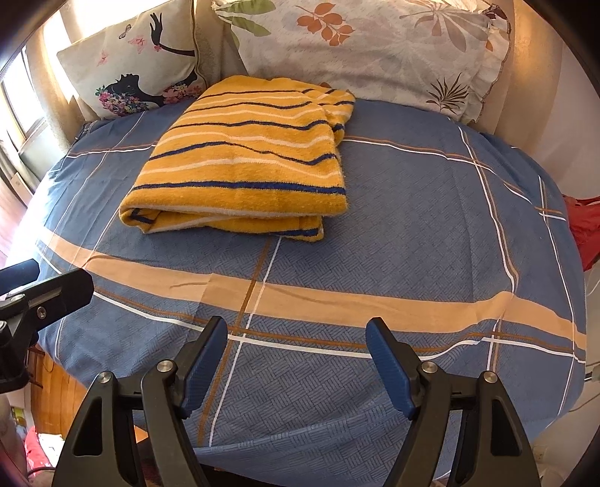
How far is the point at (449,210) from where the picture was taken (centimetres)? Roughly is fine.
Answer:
~20 centimetres
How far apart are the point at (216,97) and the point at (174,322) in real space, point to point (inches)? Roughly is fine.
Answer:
~11 inches
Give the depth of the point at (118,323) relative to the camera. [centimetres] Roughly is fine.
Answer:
~16 centimetres
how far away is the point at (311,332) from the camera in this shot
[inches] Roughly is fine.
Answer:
~6 inches
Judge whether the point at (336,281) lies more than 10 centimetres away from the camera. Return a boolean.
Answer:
True
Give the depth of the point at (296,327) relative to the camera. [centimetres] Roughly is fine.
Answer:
~16 centimetres
